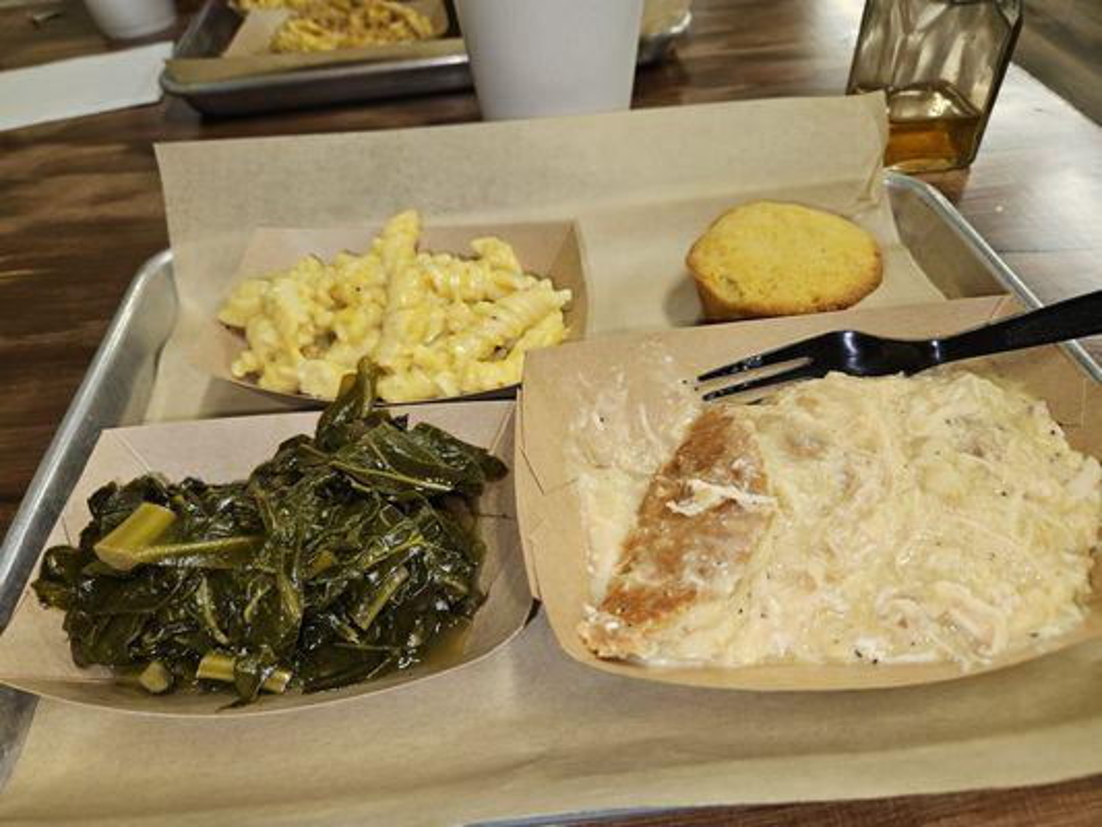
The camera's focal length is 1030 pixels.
Looking through the camera, the amber liquid in bottle near x=931, y=129 is about 17.3 inches away.
In camera coordinates, the cornbread muffin has a depth of 14.7 inches.
The distance between the lens and the spot at x=613, y=437 is 12.5 inches.
